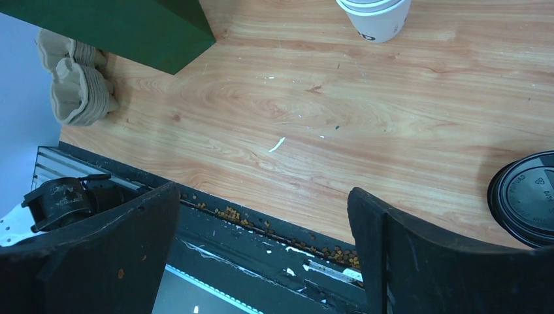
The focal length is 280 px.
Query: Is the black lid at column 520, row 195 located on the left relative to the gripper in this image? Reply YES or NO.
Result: NO.
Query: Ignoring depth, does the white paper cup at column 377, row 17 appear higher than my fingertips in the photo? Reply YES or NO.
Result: YES.
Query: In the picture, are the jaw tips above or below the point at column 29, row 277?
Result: Above.
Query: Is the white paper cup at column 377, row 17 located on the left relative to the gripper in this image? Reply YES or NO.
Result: NO.
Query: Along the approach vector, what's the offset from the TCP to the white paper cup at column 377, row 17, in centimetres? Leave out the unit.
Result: 22.6
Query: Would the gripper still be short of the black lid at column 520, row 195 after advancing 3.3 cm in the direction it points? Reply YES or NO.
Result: YES.
